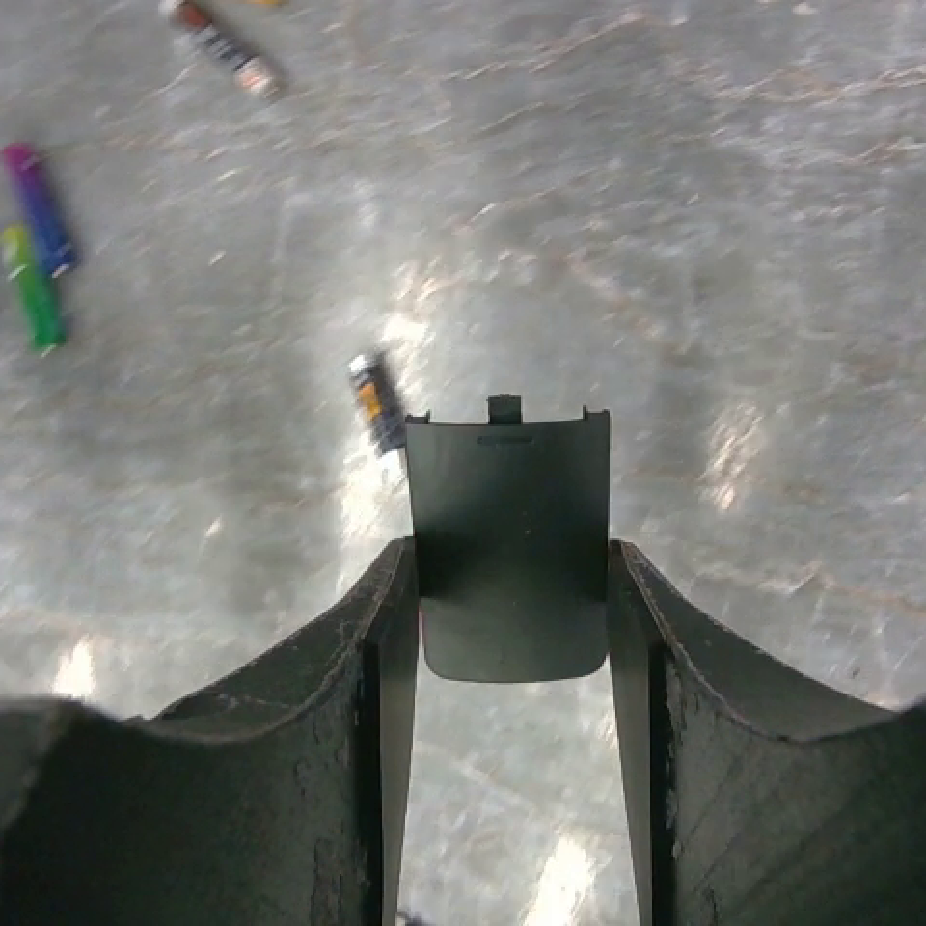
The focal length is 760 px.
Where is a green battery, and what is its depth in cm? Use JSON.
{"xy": [47, 328], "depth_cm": 26.6}
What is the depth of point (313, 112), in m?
0.24
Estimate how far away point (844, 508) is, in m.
0.24
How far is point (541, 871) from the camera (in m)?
0.28
